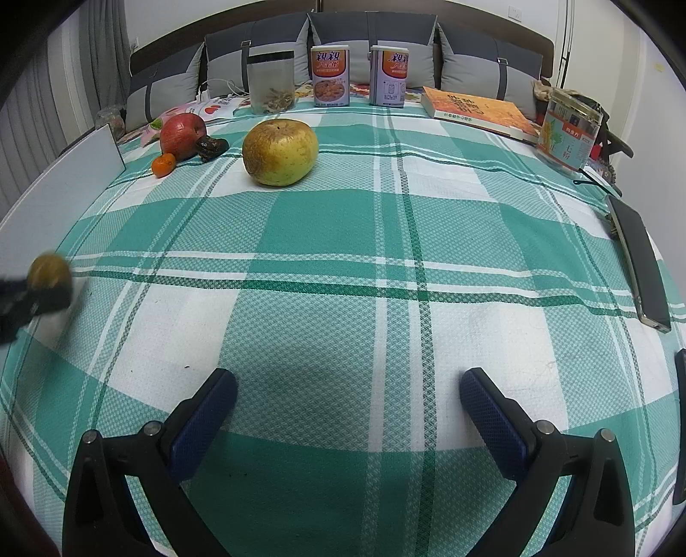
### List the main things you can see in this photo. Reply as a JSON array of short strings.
["checked tablecloth", "yellow-green fruit", "red fruit", "small orange fruit", "dark wrinkled item", "two cans", "clear jars", "orange book", "phone-like device", "grey cushions", "black gripper fingers"]

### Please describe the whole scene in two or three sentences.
A table covered with a green and white checked cloth has some fruit, two cans, clear jars and a book towards its far side. Grey cushions are lined up behind the table, and a dark phone-like device lies on the right. The open fingers of a black gripper reach in from the bottom, with nothing held between them.

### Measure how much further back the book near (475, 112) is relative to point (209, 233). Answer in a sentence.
It's 16.0 cm farther away.

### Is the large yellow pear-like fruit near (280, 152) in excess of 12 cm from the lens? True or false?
true

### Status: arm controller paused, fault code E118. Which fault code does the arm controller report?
The arm controller reports fault code E118.

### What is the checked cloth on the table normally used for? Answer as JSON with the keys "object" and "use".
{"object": "tablecloth", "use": "covering a table to protect or decorate it"}

